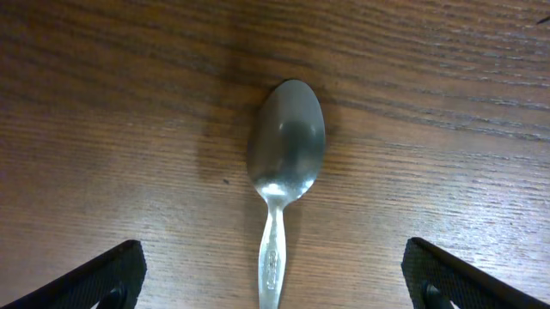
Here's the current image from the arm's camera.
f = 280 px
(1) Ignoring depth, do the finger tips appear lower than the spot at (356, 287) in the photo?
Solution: No.
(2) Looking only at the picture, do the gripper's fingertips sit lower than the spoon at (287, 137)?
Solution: Yes.
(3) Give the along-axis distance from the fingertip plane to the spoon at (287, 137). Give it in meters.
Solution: 0.017 m.
